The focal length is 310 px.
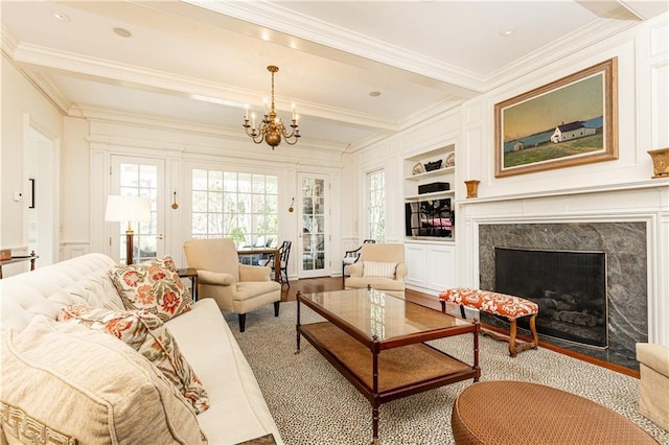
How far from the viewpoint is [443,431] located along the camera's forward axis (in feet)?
5.33

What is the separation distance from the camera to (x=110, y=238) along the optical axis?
4.89m

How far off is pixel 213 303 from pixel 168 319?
47 centimetres

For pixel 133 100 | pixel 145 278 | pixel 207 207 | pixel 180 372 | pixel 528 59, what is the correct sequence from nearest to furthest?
pixel 180 372
pixel 145 278
pixel 528 59
pixel 133 100
pixel 207 207

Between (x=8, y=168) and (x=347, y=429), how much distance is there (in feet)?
13.1

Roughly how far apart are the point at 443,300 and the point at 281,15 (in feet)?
9.67

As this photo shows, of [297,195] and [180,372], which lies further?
[297,195]

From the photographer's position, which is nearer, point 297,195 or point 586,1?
point 586,1

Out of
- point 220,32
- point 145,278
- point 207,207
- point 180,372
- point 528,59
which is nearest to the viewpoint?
point 180,372

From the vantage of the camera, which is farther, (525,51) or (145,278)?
(525,51)

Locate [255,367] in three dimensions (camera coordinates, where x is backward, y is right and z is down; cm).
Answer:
(-237, -60, 111)

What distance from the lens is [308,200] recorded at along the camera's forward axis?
6551mm

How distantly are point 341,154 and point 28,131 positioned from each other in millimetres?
4931

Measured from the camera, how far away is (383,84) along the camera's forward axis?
3818 millimetres

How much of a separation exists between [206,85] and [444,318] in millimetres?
3718

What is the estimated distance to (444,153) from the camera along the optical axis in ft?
16.4

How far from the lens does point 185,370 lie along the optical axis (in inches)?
43.9

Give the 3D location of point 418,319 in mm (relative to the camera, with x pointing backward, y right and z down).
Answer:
(-2084, 566, 651)

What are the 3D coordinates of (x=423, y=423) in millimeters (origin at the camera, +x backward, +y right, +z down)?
(-1696, 490, 1102)

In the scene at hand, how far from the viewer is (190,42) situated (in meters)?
2.94

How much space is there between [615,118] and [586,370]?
6.92ft

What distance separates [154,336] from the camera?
3.29 ft

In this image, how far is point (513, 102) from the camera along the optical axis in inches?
137
